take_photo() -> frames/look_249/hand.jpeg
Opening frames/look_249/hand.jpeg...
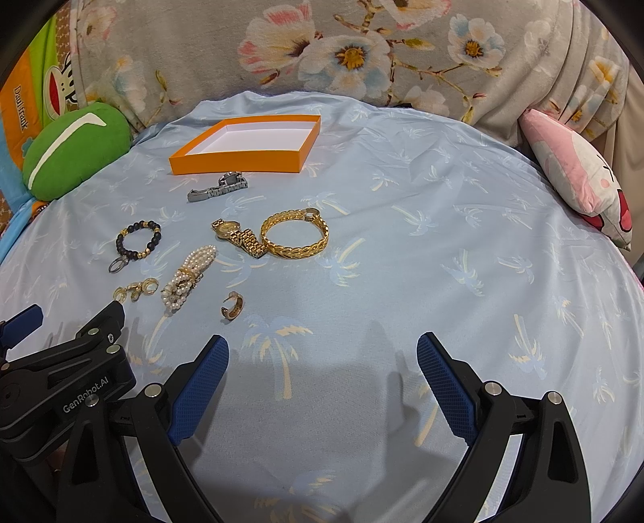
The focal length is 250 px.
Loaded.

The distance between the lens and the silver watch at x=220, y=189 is 25.8cm.
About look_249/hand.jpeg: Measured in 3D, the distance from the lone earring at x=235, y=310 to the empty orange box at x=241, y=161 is 22.7cm.
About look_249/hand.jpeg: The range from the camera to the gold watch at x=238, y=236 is 20.3cm.
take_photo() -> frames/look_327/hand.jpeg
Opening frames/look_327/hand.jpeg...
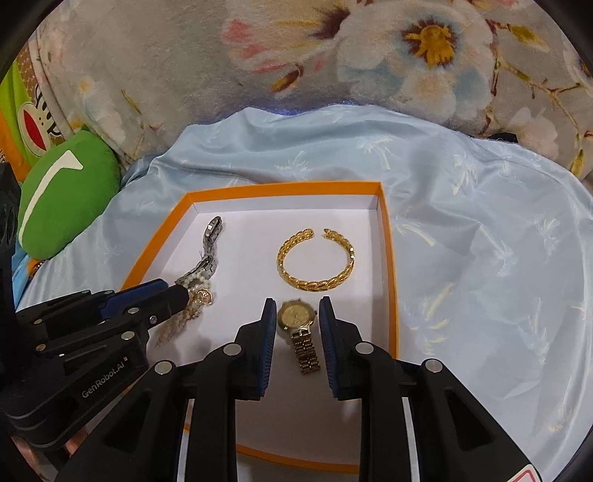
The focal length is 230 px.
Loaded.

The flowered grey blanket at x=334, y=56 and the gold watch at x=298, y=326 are 29.7cm apart.
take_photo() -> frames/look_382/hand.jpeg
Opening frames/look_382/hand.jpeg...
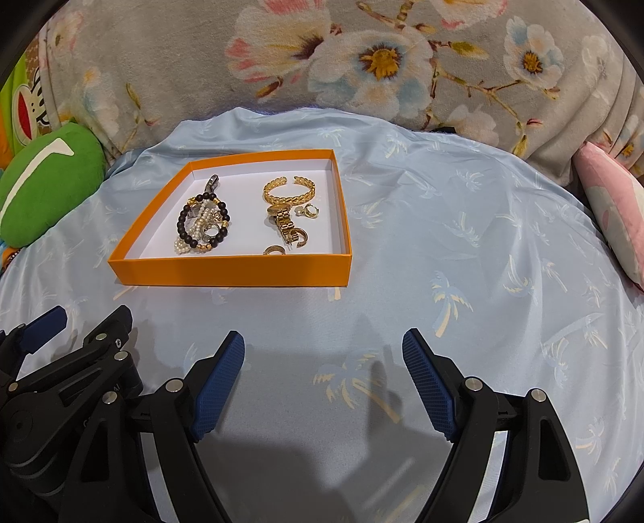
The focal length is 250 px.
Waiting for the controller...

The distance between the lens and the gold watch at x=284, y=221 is 22.4cm.
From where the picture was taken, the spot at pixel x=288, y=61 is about 30.1cm away.
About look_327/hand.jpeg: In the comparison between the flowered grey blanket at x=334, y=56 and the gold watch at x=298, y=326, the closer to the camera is the gold watch.
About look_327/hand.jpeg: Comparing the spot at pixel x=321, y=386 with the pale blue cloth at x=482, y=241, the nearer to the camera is the spot at pixel x=321, y=386.
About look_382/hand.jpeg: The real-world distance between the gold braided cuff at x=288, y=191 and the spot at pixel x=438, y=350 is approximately 22.8cm.
